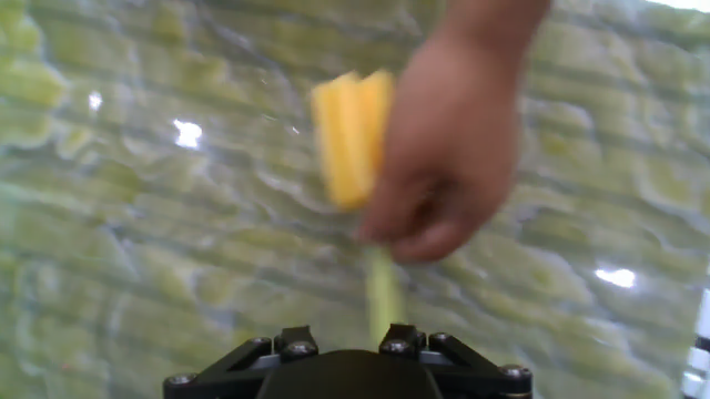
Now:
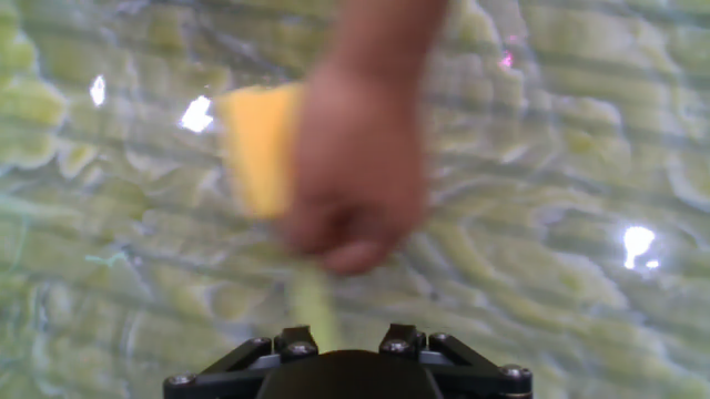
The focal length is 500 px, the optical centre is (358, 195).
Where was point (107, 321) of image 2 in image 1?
[92, 301]
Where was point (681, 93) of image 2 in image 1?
[648, 102]
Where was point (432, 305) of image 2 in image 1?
[409, 296]
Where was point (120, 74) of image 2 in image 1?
[121, 61]
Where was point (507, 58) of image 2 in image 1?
hidden
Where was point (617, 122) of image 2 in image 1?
[589, 126]
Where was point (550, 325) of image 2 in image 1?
[521, 317]
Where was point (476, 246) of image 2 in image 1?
hidden
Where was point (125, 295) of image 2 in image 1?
[112, 275]
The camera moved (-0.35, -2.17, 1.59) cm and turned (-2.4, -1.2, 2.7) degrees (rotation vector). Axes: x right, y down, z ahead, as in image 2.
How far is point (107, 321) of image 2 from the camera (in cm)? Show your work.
Match in image 1: (92, 301)
Lens distortion: small
With the camera's turn undone = (92, 301) rotated by (2.4, 1.2, -2.7) degrees = (112, 290)
Parallax in y = 290 − 321 = -31 px
Pixels from centre = 290 − 195 = 95 px
Depth = (focal length × move down − pixels from centre × move ahead) ÷ parallax = (500 × (-2.17) − 95 × 1.59) ÷ (-31) = (-1085 − 151.05) ÷ (-31) = -1236.05 ÷ (-31) = 39.9 cm
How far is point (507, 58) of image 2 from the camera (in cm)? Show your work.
Match in image 1: hidden, so can't triangulate
Depth ≈ 34.4 cm
